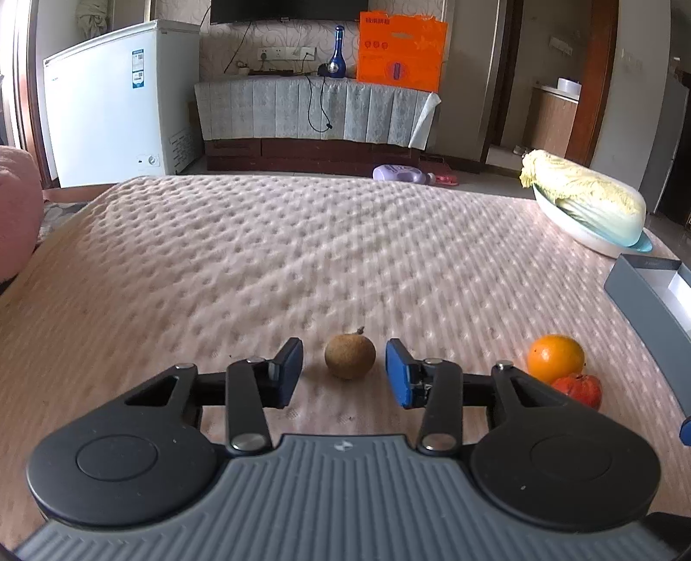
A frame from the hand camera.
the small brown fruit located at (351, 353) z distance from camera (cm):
15.8
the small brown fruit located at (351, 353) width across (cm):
2.7
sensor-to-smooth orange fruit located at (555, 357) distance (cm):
15.2
